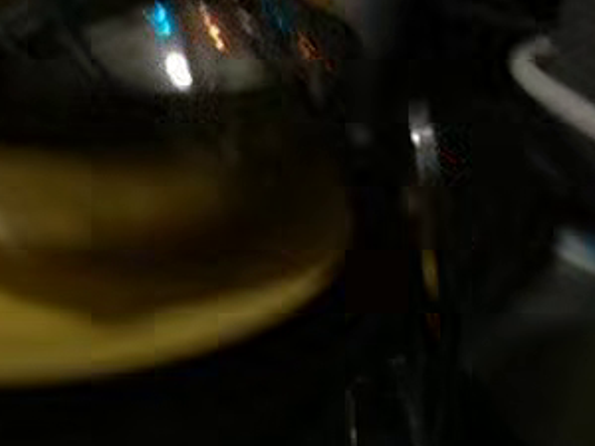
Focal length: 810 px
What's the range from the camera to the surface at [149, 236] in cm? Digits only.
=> 23
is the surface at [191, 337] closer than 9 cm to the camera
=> No.
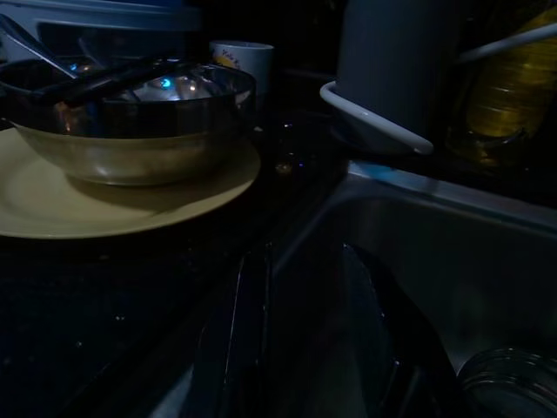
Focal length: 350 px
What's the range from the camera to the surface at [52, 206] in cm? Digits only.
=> 22
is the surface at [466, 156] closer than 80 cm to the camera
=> Yes.
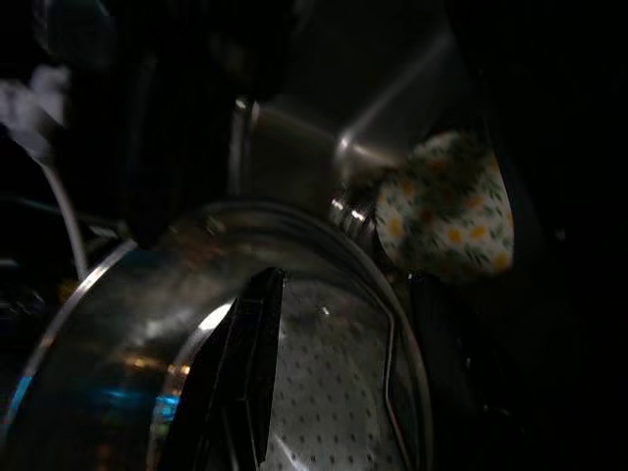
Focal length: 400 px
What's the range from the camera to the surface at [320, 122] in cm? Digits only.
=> 61
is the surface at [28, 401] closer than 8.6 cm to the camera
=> No.
